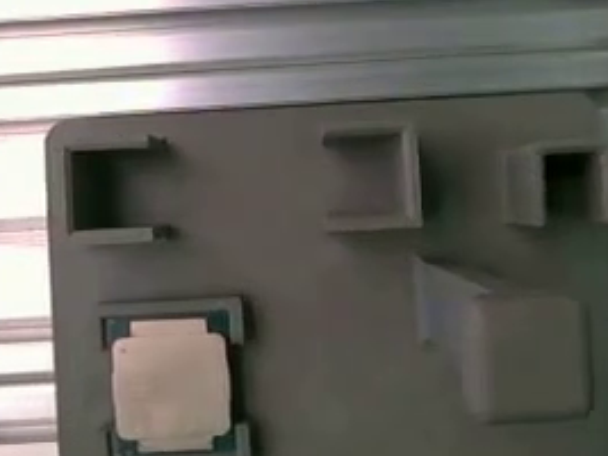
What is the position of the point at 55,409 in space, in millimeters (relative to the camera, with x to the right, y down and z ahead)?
(-98, 71, 360)

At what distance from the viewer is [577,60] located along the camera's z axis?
1.177 ft

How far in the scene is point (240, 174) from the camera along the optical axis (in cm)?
35.3

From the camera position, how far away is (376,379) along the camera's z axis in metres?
0.356

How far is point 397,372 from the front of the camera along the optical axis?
1.169ft

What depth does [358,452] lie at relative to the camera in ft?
1.172

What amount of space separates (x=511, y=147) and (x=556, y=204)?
1.12 inches

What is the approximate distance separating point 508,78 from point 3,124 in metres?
0.203

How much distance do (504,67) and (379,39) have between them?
0.167 ft

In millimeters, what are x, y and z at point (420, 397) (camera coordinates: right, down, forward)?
(45, 65, 357)

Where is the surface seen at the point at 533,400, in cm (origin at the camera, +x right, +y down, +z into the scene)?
(5.4, 4.0, 21.6)

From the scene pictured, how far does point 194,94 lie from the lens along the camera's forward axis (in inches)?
14.05

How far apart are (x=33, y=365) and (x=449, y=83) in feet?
0.656

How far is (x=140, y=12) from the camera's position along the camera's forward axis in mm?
355

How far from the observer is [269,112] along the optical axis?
1.156 ft

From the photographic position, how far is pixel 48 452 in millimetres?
361

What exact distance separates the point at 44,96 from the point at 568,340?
0.231 meters

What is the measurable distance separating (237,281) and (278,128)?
0.202 ft
